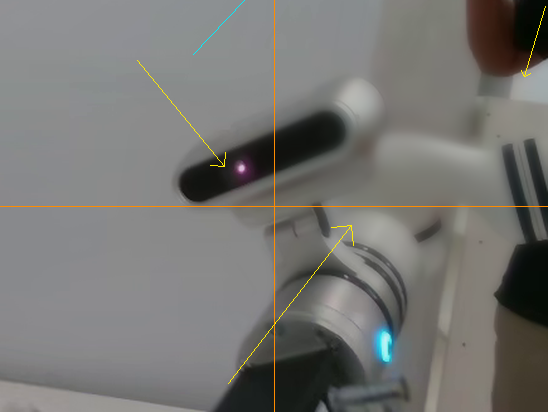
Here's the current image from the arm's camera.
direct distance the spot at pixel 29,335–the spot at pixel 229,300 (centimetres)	19.8
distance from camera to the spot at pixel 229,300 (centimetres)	74.5
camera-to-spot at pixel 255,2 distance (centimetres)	70.9
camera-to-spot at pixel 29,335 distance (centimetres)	74.3
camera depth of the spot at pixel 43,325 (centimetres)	74.2
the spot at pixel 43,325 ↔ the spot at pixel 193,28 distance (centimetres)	32.2
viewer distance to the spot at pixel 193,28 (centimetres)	70.9
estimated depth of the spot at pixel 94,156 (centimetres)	72.2
